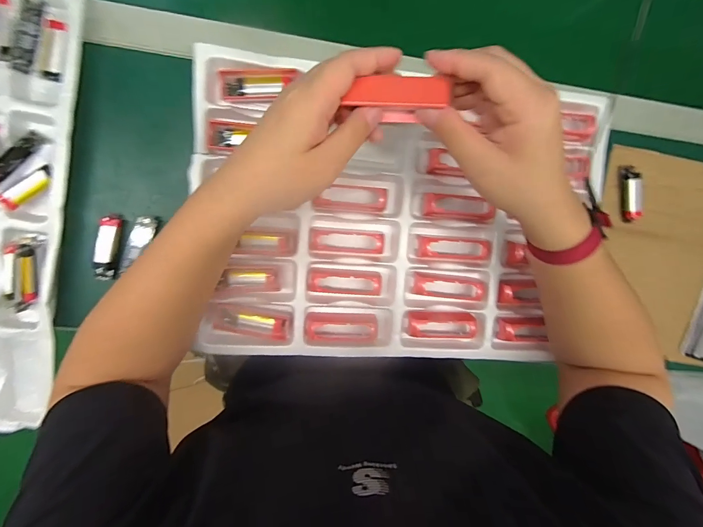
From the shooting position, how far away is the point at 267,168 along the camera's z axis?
9.87 inches

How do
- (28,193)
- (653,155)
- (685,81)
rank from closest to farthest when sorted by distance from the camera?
(28,193) → (653,155) → (685,81)

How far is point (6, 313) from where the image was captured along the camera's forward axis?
0.358m

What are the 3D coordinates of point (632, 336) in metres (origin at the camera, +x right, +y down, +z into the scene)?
(0.272, 0.071, 0.338)

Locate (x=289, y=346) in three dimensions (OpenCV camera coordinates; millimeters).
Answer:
(-69, 92, 389)

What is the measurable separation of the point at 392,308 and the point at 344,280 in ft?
0.219

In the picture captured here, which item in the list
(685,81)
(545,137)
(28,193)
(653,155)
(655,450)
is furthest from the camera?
(685,81)

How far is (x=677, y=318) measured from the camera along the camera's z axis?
18.30 inches

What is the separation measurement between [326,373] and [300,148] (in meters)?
0.324

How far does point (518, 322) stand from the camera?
42.2cm

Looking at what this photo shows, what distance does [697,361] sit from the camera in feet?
1.494

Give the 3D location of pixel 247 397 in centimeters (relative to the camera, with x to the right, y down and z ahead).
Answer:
(-12.0, 15.5, 40.1)

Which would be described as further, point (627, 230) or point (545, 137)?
point (627, 230)

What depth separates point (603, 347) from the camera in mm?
343

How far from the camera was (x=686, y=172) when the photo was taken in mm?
435

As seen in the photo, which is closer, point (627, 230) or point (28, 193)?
point (28, 193)

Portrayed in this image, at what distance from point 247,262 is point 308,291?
0.073 meters

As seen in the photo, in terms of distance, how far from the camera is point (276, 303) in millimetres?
384

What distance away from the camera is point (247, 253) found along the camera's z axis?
372 millimetres

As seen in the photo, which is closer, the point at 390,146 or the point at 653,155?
the point at 390,146

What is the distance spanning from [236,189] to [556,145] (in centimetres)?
23.1

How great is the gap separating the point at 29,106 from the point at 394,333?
437mm

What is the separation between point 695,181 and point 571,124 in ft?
0.627
